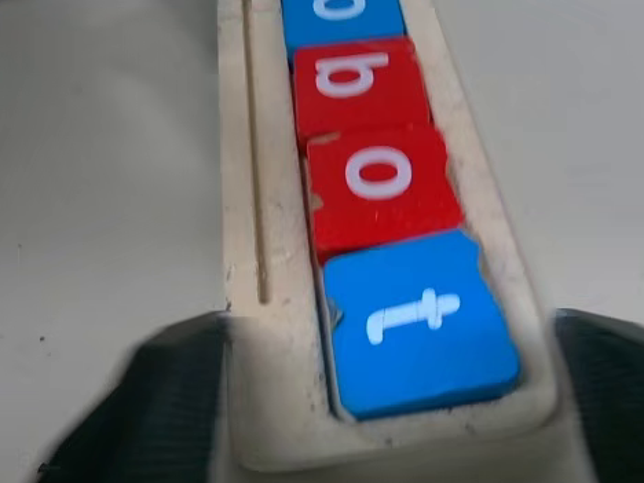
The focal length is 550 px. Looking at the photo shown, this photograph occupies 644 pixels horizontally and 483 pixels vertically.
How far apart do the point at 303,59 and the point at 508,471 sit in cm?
10.6

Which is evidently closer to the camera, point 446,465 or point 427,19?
point 446,465

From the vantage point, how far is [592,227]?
118mm

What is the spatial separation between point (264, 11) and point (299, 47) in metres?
0.023

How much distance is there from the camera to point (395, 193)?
0.116 meters

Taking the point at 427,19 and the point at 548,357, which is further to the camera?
the point at 427,19

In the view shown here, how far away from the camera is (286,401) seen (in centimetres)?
9.9

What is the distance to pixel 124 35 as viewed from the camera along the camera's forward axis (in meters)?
0.167

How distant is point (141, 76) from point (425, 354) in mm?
115

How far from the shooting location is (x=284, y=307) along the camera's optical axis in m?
0.109

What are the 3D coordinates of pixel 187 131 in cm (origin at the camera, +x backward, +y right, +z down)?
(-14.5, -3.5, -2.8)

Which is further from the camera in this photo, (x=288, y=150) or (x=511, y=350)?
(x=288, y=150)

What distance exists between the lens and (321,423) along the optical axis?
0.096 meters

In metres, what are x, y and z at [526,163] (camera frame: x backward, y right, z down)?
(-0.129, 0.049, -0.019)

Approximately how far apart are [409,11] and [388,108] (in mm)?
39

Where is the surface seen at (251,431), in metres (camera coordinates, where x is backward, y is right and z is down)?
(-0.096, -0.013, 0.034)

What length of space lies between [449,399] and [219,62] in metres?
0.107

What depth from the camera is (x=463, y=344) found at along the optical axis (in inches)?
3.67

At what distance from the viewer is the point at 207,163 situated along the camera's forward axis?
138 millimetres

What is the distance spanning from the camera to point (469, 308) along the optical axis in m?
0.096

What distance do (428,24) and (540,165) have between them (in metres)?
0.051
